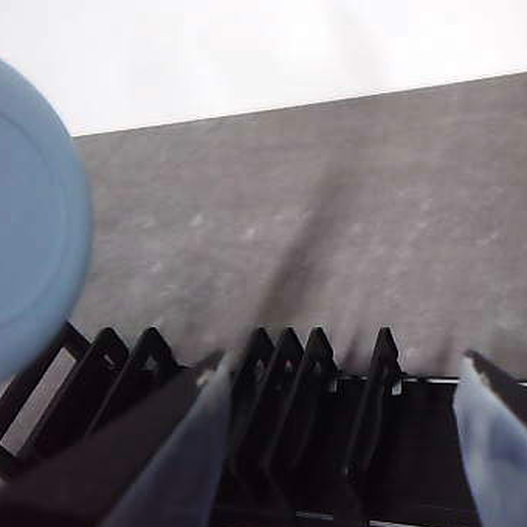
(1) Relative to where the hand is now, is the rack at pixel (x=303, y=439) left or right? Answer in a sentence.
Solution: The side of the gripper that the rack at pixel (x=303, y=439) is on is the left.
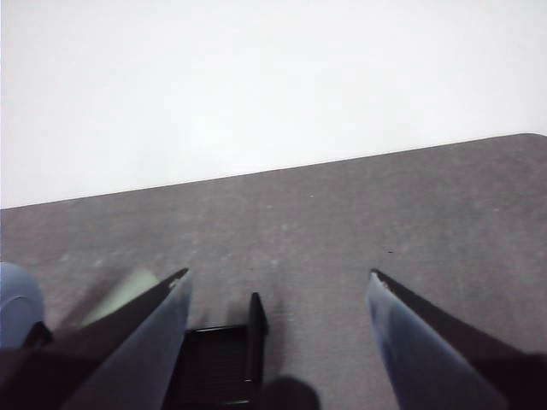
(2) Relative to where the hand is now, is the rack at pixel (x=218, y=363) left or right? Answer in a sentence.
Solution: The side of the gripper that the rack at pixel (x=218, y=363) is on is the left.
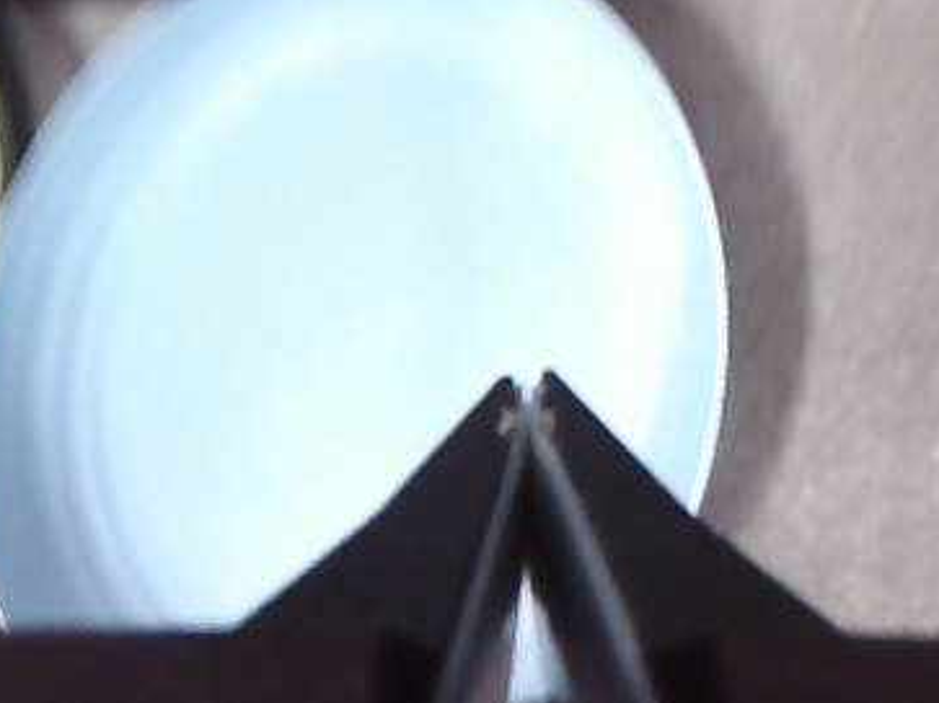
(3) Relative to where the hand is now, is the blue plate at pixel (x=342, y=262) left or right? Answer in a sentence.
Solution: The side of the gripper that the blue plate is on is the left.
